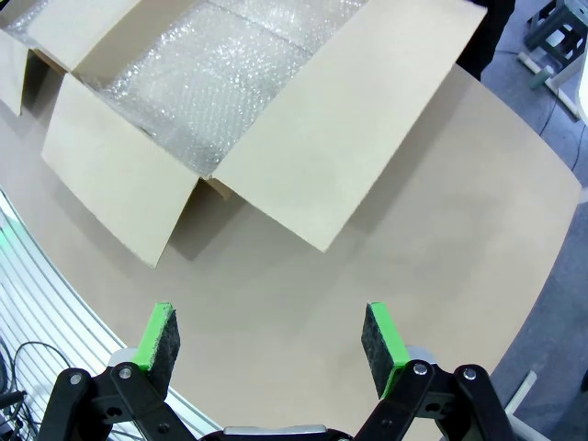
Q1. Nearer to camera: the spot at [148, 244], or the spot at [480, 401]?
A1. spot at [480, 401]

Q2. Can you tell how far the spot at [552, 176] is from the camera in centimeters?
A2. 39.3

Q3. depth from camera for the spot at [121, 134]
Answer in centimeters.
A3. 29.4

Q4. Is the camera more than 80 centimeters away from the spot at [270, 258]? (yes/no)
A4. No

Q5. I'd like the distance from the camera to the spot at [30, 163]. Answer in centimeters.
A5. 41.0

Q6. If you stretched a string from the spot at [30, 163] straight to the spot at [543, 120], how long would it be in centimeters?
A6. 201.0

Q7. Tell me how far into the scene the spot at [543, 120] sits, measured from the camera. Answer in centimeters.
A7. 132.4

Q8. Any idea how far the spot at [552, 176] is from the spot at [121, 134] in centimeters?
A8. 57.6

